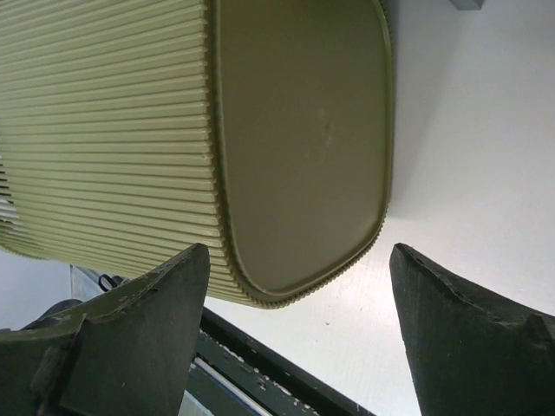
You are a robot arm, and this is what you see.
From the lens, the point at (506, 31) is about 24.2 centimetres away.
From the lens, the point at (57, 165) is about 23.9 centimetres away.
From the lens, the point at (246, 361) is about 48.5 centimetres away.
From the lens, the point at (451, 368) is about 8.8 centimetres away.
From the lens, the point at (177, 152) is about 18.8 centimetres away.
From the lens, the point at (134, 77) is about 19.4 centimetres away.
